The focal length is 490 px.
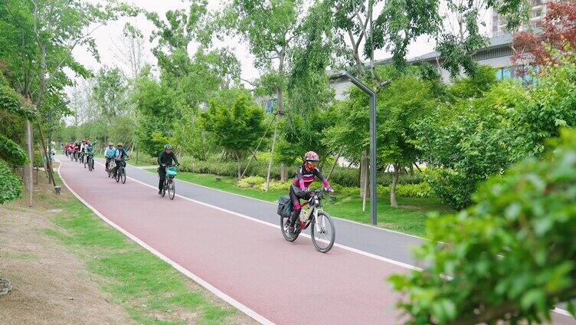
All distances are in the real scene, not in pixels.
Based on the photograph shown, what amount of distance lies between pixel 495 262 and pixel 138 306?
555 centimetres

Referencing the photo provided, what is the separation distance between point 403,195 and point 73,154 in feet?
134

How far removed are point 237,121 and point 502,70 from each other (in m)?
15.3

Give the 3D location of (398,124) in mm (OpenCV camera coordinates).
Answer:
(3436, -1177, 15320)

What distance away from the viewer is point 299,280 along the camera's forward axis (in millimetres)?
7223

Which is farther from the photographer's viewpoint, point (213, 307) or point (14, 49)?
point (14, 49)

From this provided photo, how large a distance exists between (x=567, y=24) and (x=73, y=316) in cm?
1859

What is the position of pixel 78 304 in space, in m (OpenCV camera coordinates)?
(-2.46, 1.67, 5.79)

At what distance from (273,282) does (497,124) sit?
7841mm

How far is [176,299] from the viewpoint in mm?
6426

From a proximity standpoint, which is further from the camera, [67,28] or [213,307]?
[67,28]

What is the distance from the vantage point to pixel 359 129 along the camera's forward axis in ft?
54.2

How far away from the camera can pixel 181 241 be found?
10.3 metres

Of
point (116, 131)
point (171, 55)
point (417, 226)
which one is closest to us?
point (417, 226)

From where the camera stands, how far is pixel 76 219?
1317 centimetres

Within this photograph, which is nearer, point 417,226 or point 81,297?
point 81,297

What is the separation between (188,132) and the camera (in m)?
36.9

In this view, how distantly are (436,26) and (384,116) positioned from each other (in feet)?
10.7

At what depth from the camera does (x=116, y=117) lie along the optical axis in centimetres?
6688

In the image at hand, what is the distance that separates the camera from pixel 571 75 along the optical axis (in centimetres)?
934

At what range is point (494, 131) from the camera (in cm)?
1184

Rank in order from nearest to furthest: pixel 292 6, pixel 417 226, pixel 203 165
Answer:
pixel 417 226 < pixel 292 6 < pixel 203 165

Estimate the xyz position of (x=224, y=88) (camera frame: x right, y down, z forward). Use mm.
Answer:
(-4145, -4790, 31984)
